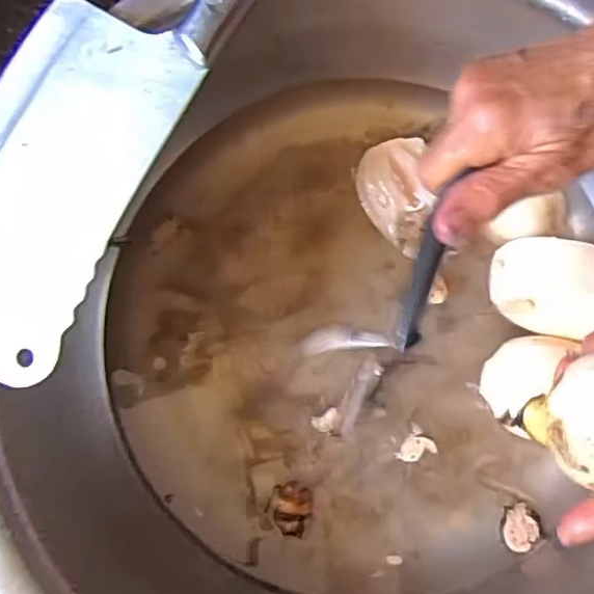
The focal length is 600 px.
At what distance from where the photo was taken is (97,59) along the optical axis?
32.9cm

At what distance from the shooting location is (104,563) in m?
0.337

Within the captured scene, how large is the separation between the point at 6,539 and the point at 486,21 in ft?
1.311

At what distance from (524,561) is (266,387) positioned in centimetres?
19.3

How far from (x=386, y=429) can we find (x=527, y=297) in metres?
0.124

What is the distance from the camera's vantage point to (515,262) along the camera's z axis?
1.227ft

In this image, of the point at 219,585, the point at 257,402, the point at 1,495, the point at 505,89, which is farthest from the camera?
the point at 257,402

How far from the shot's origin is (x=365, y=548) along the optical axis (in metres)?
0.388

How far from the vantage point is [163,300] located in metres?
0.421

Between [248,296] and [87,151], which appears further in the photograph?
[248,296]

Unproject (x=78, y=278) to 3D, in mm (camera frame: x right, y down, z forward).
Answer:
(-109, -10, 315)

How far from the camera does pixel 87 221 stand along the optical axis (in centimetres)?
32.1

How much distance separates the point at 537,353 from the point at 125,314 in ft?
0.886

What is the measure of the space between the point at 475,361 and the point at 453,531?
0.352 feet

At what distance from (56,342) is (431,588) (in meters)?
0.260

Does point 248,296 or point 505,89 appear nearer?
point 505,89

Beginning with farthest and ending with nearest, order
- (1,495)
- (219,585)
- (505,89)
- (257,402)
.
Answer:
(257,402)
(219,585)
(1,495)
(505,89)

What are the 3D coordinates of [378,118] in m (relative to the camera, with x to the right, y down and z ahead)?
(0.060, -0.129, 0.420)

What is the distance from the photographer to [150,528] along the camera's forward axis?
1.219ft

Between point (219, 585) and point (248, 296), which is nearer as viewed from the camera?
point (219, 585)

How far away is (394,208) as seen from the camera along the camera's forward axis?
0.398 m

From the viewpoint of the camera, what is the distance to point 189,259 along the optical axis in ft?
1.388

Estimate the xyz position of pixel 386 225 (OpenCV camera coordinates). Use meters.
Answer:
(0.062, -0.049, 0.402)
